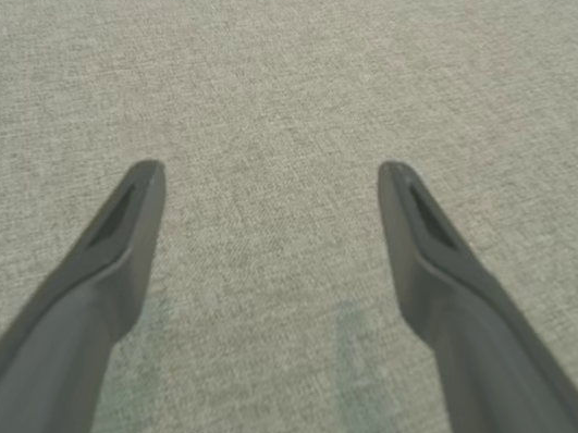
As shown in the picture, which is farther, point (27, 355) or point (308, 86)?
point (308, 86)

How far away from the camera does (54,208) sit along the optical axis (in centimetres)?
13.6

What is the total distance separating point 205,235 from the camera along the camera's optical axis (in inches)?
5.46

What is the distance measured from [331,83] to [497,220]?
0.237 feet

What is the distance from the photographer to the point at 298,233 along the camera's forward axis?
0.144m

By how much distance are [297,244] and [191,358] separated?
0.040 m

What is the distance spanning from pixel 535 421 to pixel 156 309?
0.083 metres

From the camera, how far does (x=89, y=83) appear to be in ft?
0.554

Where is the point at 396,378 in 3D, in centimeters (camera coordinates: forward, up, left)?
(12.5, -3.6, -2.4)

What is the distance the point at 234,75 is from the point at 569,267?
0.119 meters

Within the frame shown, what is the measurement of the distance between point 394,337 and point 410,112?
85 mm

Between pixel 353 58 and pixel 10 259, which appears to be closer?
pixel 10 259

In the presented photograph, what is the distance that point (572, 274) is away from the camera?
0.150 metres

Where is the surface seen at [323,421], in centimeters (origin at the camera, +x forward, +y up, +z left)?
(11.7, -4.3, -0.7)

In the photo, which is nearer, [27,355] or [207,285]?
[27,355]

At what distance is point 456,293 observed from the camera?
8.3cm

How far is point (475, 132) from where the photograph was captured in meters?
0.181

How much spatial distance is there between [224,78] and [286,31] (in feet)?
0.141

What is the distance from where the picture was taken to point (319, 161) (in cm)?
16.1

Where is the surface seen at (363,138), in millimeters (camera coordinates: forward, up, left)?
(171, 25, -24)

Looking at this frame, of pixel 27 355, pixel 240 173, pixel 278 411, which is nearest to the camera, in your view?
pixel 27 355

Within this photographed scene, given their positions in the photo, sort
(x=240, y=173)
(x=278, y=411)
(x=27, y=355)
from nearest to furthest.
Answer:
(x=27, y=355), (x=278, y=411), (x=240, y=173)

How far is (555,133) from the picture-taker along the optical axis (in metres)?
0.187
